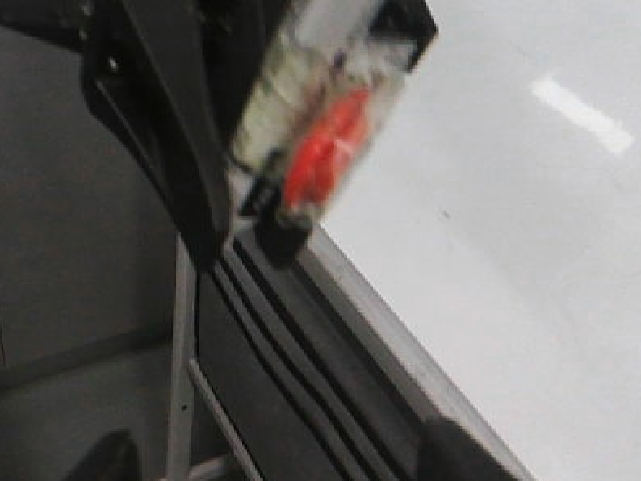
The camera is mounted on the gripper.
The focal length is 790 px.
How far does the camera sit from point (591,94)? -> About 46.6 cm.
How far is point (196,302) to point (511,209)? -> Approximately 52.0 cm.
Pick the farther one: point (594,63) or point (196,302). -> That would be point (196,302).
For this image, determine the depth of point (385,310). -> 53.3 cm.
